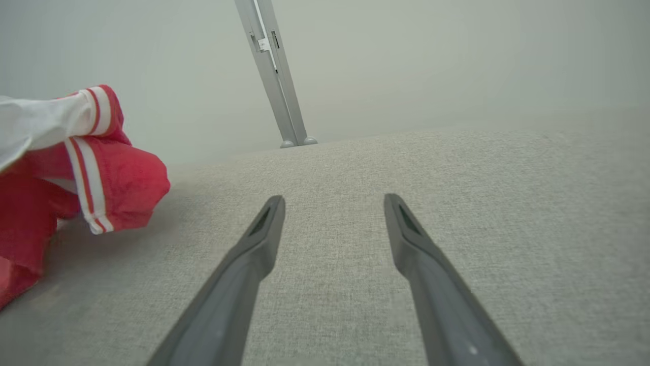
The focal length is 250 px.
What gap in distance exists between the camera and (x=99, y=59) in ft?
2.045

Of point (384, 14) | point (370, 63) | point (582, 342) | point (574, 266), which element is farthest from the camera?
point (370, 63)

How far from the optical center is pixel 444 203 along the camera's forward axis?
0.212 m

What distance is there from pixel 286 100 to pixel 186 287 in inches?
20.91

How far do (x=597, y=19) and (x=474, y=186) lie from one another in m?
0.558

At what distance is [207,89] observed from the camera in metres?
0.643

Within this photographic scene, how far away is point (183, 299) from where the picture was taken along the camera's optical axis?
187 millimetres

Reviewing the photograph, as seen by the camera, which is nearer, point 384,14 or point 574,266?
point 574,266

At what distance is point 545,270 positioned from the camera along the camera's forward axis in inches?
5.97

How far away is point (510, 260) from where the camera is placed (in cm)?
16.1

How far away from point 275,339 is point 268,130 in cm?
60.9

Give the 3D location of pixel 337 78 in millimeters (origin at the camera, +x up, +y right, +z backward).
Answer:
(246, 31, -585)

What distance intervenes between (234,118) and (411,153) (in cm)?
54.4

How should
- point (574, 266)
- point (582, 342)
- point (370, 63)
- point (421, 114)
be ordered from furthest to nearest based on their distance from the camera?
point (421, 114), point (370, 63), point (574, 266), point (582, 342)

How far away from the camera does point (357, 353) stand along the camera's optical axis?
13.7 cm

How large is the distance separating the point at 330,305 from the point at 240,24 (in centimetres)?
60.5

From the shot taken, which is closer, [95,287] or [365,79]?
[95,287]

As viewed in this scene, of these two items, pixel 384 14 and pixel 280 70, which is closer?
pixel 384 14

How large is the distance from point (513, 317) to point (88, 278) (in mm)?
342

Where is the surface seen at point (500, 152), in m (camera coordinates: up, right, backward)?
(0.032, 0.183, -0.257)

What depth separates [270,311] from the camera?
0.165 metres

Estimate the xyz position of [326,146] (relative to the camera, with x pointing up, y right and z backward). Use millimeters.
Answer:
(53, 3, -363)

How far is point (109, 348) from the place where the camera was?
167 millimetres
